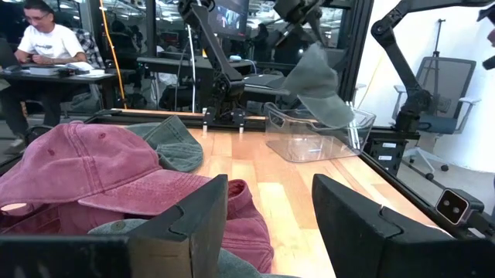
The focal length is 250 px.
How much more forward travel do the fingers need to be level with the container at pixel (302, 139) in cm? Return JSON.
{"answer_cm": 41.7}
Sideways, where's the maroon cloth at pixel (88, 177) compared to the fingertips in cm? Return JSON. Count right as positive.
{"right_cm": -18.8}
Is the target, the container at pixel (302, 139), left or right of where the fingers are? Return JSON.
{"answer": "right"}
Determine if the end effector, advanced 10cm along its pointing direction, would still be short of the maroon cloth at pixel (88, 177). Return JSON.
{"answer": true}
